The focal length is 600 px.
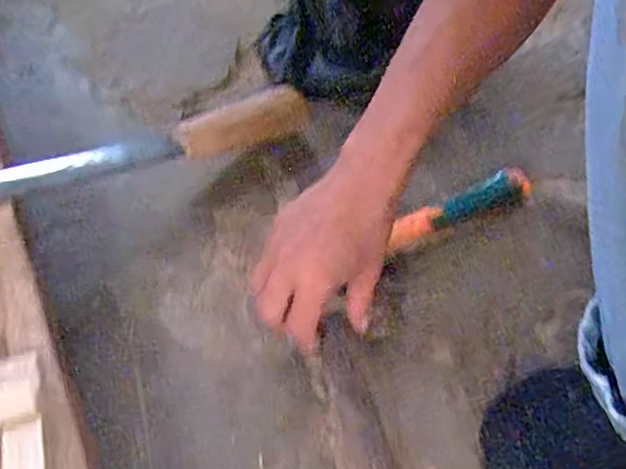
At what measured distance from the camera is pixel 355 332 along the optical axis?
45.8 cm

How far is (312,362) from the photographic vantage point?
442 millimetres

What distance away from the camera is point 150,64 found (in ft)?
2.805

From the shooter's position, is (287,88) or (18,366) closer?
(18,366)

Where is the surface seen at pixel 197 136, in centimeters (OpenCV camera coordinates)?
(-10.3, -8.7, 52.9)

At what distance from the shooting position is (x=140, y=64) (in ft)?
2.781

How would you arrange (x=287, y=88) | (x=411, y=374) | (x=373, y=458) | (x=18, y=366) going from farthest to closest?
1. (x=287, y=88)
2. (x=411, y=374)
3. (x=373, y=458)
4. (x=18, y=366)

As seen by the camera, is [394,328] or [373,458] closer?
[373,458]

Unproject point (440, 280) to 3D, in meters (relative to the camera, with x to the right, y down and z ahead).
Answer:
(0.105, 0.038, 0.498)

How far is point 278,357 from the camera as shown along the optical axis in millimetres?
445

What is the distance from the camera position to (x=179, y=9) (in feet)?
2.461

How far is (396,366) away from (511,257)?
0.480 feet

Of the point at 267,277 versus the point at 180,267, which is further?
the point at 180,267

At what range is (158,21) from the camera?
0.770 meters

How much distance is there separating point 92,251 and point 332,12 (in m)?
0.361

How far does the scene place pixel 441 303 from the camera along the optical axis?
48.8 centimetres

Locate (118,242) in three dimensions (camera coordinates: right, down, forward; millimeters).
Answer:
(-153, 6, 466)

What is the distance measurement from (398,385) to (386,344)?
0.108 ft

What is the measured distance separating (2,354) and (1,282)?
5.5 centimetres

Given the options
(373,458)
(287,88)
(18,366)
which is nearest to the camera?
(18,366)

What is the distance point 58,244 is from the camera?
43.9 cm

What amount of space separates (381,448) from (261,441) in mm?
83

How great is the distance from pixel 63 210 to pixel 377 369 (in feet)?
0.877
